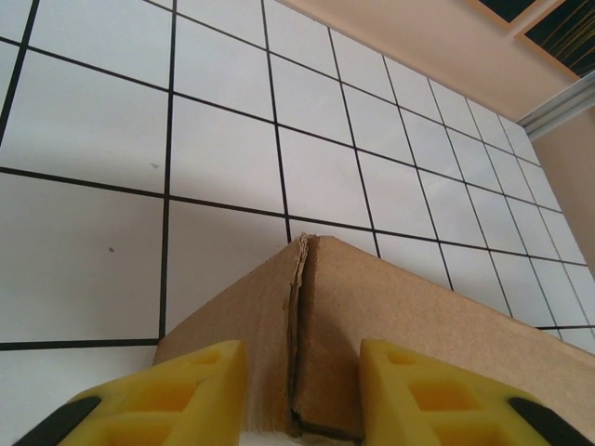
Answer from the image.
Camera-to-point at column 485, row 406 range, in centimeters? Estimated at 6 cm.
Camera-to-point at column 435, row 323 range, in centimeters? Estimated at 12 cm.
Camera-to-point at column 568, row 91 range, in centimeters? Estimated at 71 cm.
Camera-to-point at column 472, row 55 range, in centimeters? Estimated at 61 cm.
Camera-to-point at column 328, row 272 range, in centimeters? Estimated at 11 cm.
Camera-to-point at column 366, row 245 range, in centimeters? Estimated at 35 cm.
Quick one: depth of the point at column 293, row 312, in centimeters? Roughly 10 cm.
How far apart, point to point, are the point at column 485, row 406 and the point at column 568, row 91, in centimeters? Roughly 87 cm in a straight line.
